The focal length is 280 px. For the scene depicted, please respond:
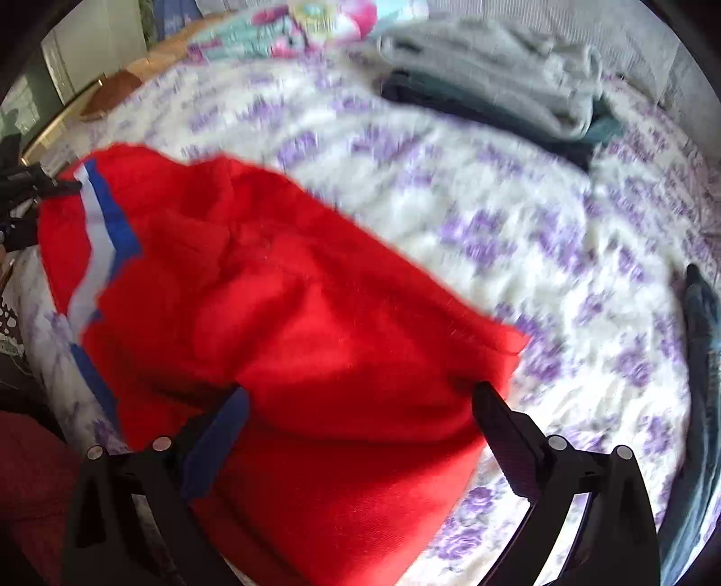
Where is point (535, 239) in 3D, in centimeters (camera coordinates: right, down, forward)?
(11.8, -4.6, 15.9)

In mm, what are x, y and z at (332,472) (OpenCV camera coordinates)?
(-12, 67, 97)

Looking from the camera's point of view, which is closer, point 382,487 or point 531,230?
point 382,487

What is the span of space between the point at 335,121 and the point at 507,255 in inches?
7.65

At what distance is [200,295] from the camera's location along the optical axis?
0.396 feet

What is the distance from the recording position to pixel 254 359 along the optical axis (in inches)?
4.34

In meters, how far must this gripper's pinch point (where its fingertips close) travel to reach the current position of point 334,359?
0.02

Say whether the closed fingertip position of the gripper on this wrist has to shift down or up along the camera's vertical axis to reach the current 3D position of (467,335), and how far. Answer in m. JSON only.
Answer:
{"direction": "up", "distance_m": 0.024}

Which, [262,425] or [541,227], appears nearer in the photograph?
[262,425]

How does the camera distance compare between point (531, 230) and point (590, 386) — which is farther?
point (531, 230)

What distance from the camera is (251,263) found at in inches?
4.96

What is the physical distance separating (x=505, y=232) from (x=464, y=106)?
0.548 ft

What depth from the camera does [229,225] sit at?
0.14 metres

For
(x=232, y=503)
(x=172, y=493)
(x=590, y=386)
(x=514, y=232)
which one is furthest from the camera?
(x=514, y=232)

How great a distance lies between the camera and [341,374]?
4.64 inches

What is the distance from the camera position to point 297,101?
238 mm

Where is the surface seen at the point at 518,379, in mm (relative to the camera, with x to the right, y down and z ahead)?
(81, 38, 123)

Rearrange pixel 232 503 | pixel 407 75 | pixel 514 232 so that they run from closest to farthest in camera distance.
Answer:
pixel 232 503, pixel 514 232, pixel 407 75

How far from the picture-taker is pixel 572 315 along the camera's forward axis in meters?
0.14

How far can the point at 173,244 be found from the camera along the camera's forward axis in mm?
134

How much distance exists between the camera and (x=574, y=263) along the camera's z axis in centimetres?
15.6

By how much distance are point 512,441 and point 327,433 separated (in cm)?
7.4

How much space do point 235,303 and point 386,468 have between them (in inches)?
3.83

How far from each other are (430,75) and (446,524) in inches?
13.94

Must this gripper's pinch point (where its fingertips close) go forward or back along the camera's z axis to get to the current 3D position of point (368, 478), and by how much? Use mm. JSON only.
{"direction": "back", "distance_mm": 34}

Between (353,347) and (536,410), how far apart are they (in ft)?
0.34

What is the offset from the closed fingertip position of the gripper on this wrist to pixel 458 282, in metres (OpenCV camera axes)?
(0.052, -0.050, 0.017)
